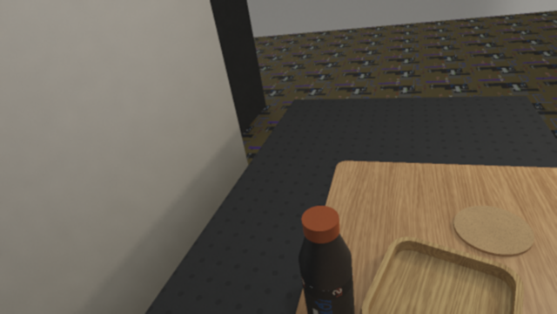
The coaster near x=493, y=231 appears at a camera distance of 411 mm.
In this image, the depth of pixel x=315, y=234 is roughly 259 mm.
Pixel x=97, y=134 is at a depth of 545 mm.
